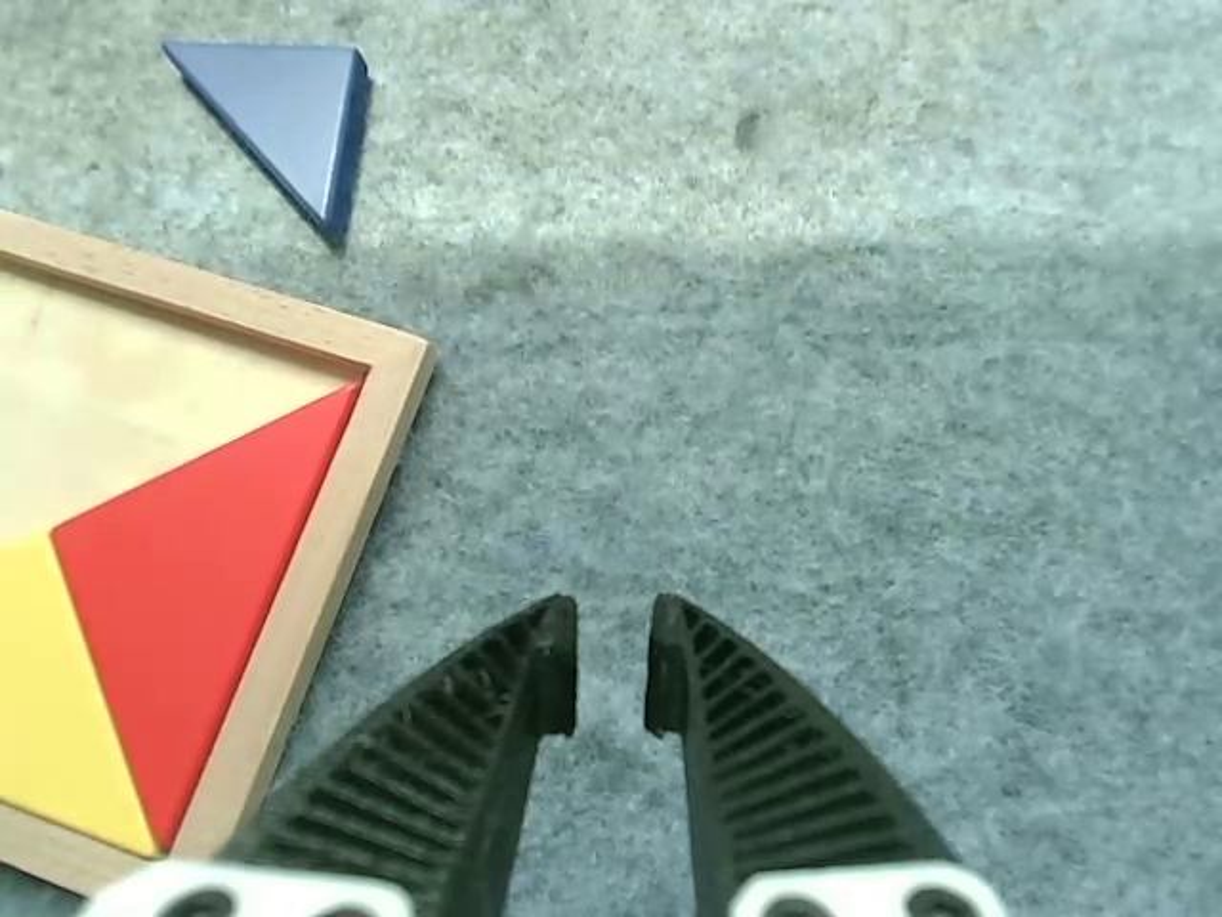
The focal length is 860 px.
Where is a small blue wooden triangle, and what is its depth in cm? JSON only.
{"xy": [291, 104], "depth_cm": 19.6}
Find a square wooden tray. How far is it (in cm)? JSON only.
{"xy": [249, 352], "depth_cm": 18.5}
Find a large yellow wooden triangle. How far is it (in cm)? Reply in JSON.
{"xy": [65, 772], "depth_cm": 16.0}
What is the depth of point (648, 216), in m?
0.196
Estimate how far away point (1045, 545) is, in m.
0.174
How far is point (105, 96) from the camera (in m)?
0.209
